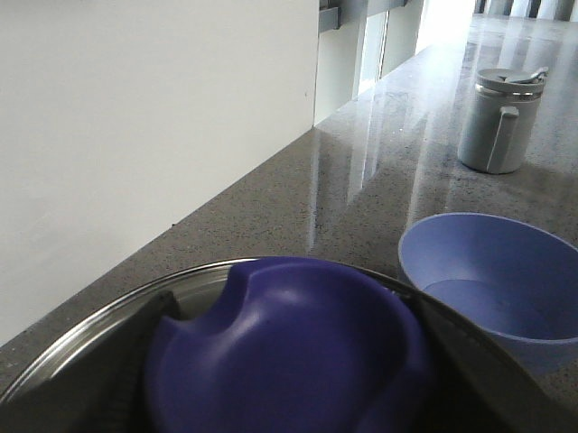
Question: would 34 cm of forward travel leave the gripper short of the lighter blue bowl at (504,272)
Write 1 for yes and 0 for no.
Answer: 0

Question: Where is the lighter blue bowl at (504,272) left-right relative to the gripper fingers, and how far?
Answer: right by 19.5 cm

